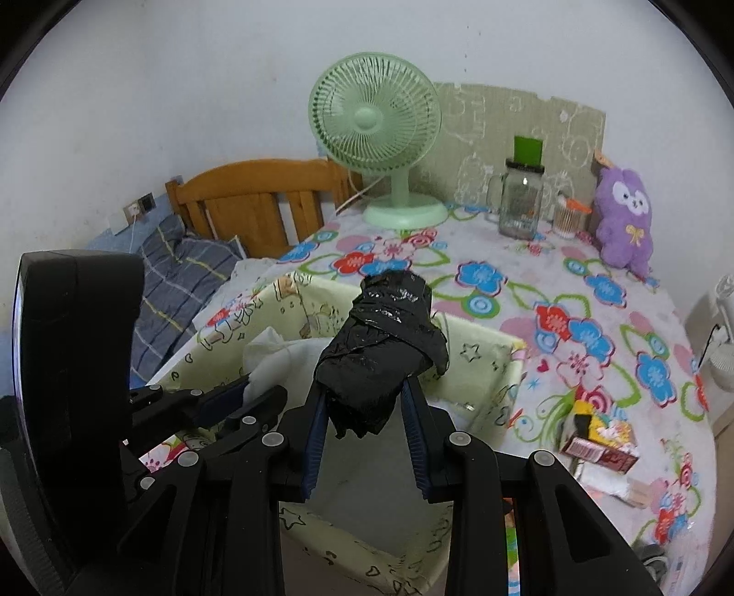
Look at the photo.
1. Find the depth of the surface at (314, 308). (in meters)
around 0.246 m
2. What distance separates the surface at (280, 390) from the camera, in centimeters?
around 16.6 cm
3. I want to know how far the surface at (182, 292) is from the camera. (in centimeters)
around 77.4 cm
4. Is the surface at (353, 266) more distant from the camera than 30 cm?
yes
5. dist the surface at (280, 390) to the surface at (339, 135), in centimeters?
around 40.4 cm
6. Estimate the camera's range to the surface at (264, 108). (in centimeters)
around 61.6 cm
